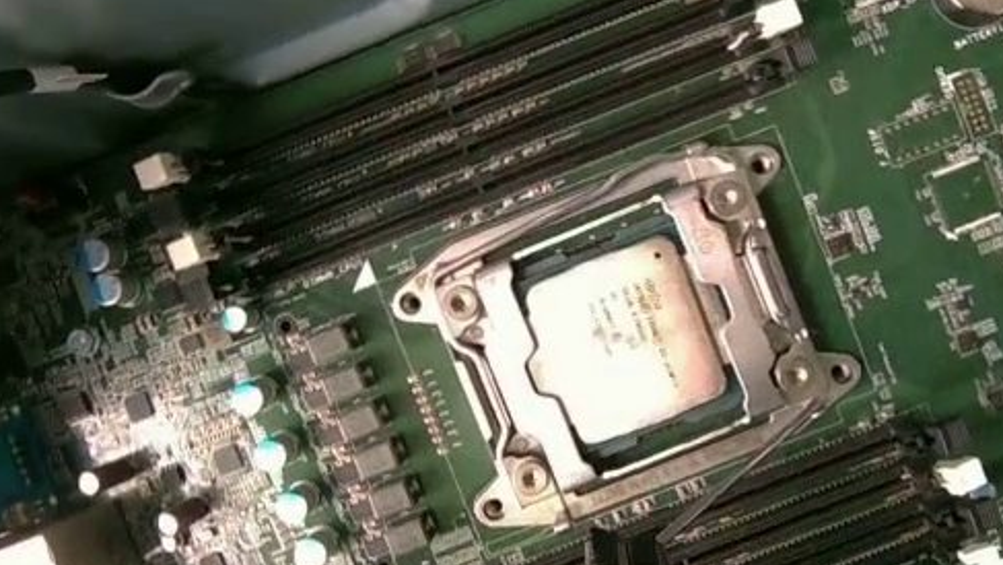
**Question:** What depth does the camera see the cpu at?
**Answer:** 200 mm

**Question:** Hey, how wide's the cpu?
**Answer:** 45 mm

**Question:** how far apart the cpu at pixel (623,345) and the green motherboard at pixel (997,302)
**Answer:** 97 mm

